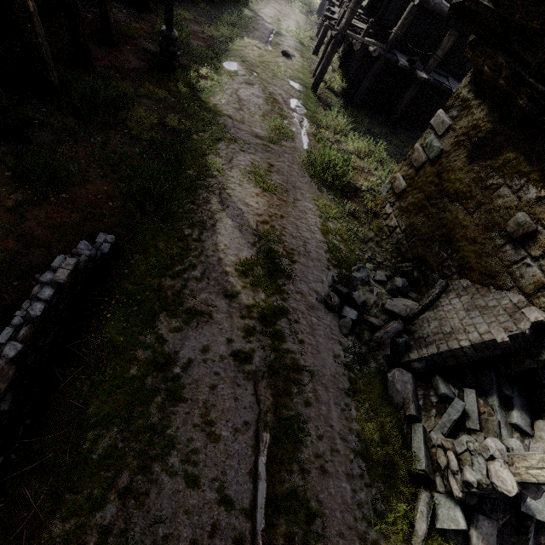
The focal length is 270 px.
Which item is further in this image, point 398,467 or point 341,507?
point 398,467

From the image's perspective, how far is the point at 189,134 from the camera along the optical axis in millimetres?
8461

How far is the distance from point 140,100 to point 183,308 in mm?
7364

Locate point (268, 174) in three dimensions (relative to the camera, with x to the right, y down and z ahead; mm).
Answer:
(-114, -2933, 8125)

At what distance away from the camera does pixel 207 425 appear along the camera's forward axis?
11.9 ft

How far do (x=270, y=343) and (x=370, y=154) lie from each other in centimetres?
1040

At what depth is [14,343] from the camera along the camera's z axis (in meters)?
2.92

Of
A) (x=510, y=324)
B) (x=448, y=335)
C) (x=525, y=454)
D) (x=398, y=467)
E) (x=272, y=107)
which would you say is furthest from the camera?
(x=272, y=107)

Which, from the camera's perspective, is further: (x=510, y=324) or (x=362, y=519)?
(x=510, y=324)

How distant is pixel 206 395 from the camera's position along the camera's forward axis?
385 cm

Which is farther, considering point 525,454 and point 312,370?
point 312,370

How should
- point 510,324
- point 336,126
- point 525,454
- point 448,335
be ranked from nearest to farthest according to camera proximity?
point 525,454 → point 510,324 → point 448,335 → point 336,126

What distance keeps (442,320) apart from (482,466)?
2453 mm

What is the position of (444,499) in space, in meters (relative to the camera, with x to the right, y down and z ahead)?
(2.41, 3.19, 3.83)

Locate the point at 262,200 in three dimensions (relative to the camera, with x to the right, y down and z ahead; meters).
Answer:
(-0.26, -1.91, 7.25)

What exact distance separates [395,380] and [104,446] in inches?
176

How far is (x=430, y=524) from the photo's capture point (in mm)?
3748

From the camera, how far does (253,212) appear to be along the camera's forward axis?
267 inches

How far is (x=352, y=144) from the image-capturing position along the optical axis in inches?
494

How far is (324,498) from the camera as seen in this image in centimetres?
350

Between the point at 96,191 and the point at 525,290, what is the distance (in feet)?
27.9

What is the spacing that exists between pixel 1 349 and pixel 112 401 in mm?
1341

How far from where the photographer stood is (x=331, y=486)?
11.8 feet
